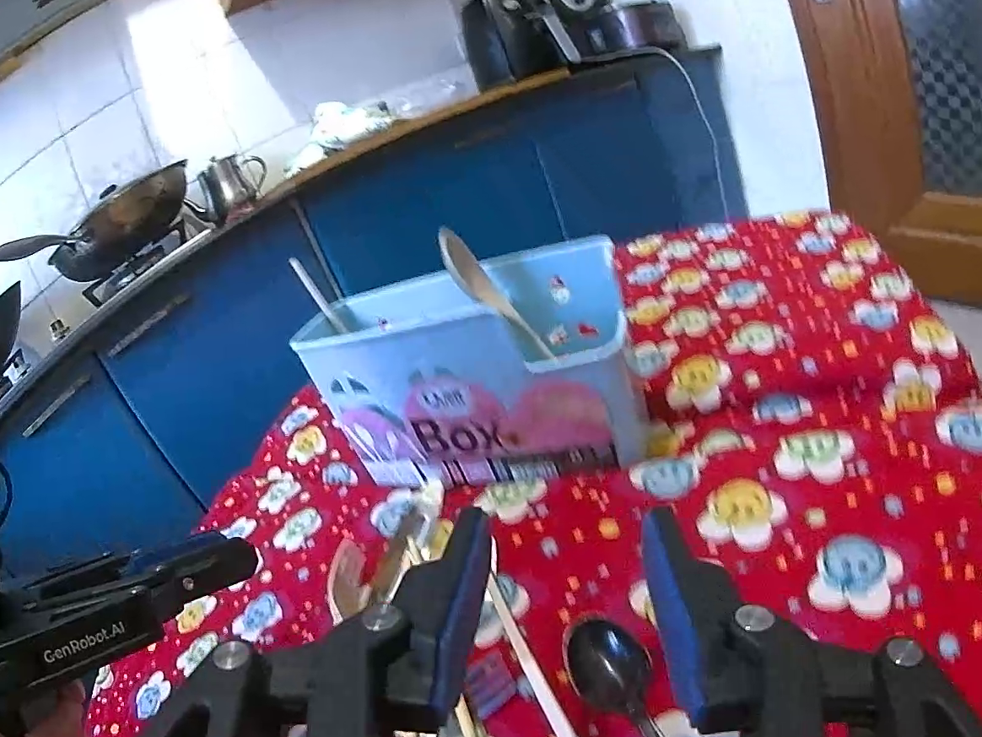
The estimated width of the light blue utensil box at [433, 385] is 13 centimeters.
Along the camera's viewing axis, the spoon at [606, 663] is 17 centimeters out.
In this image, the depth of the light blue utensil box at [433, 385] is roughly 26 centimeters.
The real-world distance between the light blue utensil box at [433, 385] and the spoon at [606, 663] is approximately 16 centimeters.
